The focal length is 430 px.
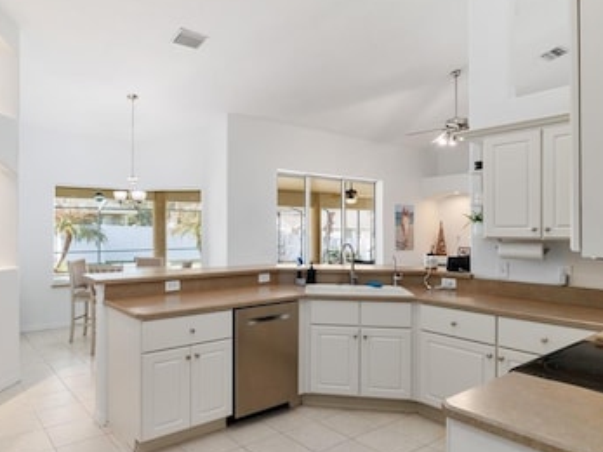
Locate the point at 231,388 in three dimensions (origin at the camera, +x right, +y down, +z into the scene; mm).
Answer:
(-505, 1123, 2874)

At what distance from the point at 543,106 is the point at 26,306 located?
6.05 m

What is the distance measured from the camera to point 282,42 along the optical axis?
454 centimetres

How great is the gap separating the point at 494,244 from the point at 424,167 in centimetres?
538

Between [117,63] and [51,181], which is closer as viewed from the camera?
[117,63]

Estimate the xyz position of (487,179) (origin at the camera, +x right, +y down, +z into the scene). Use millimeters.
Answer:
(1301, -331, 3348)

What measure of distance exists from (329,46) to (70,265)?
4123 millimetres

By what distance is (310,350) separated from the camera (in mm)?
3336

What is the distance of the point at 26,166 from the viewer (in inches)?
213

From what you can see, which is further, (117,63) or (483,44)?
(117,63)

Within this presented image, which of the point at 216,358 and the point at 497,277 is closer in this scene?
the point at 216,358

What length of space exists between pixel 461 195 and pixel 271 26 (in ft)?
18.7

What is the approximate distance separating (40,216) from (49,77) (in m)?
2.04

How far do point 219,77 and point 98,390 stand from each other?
3598 mm

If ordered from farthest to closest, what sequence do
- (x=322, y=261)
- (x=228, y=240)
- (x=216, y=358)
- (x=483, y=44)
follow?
(x=322, y=261) → (x=228, y=240) → (x=483, y=44) → (x=216, y=358)

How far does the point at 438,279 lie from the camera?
3.79 m

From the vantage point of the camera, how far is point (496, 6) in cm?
335

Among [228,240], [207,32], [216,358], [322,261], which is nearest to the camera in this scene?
[216,358]

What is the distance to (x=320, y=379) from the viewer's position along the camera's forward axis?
332 centimetres

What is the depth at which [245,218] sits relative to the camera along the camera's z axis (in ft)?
18.8

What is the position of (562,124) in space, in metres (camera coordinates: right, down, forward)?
(1.62, -0.65, 3.04)

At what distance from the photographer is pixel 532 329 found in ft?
9.02

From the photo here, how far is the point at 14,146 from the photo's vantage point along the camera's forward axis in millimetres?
3394
